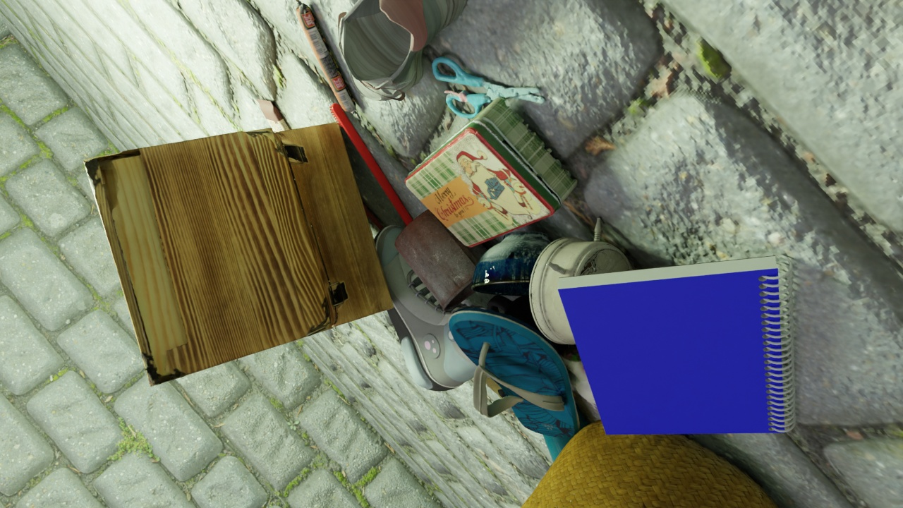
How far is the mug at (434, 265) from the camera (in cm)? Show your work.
Edges: (415, 217), (473, 293)
Real span across the line of sight: about 11.9 cm
Apparent span = sqrt((473 - 415)^2 + (293 - 217)^2) = 96 px
Focal length: about 650 px
Depth = focal length * real span / apparent span = 650 * 11.9 / 96 = 80.6 cm
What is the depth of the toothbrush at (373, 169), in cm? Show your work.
Edges: (332, 103), (408, 223)
Real span across the line of sight: about 19.7 cm
Apparent span = sqrt((408 - 332)^2 + (223 - 103)^2) = 142 px
Depth = focal length * real span / apparent span = 650 * 19.7 / 142 = 90.2 cm
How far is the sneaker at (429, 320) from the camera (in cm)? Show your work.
Edges: (385, 228), (451, 389)
Real span across the line of sight: about 24.3 cm
Apparent span = sqrt((451 - 385)^2 + (389 - 228)^2) = 174 px
Depth = focal length * real span / apparent span = 650 * 24.3 / 174 = 90.8 cm
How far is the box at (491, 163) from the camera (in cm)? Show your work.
Edges: (443, 224), (542, 139)
Real span across the line of sight: about 13.4 cm
Apparent span = sqrt((542 - 443)^2 + (224 - 139)^2) = 130 px
Depth = focal length * real span / apparent span = 650 * 13.4 / 130 = 67.0 cm
